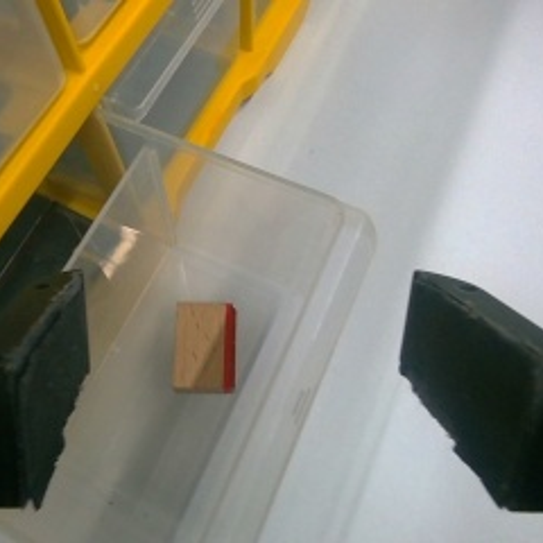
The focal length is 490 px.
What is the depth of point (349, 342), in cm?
23.4
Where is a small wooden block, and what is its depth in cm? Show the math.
Position in the image: (204, 356)
Edges: (203, 304), (203, 390)
Span in pixels = 390 - 304 = 86 px
Actual span ~ 3.5 cm
Distance from the camera = focal length * actual span / span in pixels = 490 * 3.5 / 86 = 19.9 cm
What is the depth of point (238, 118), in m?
0.29
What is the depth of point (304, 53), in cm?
30.8
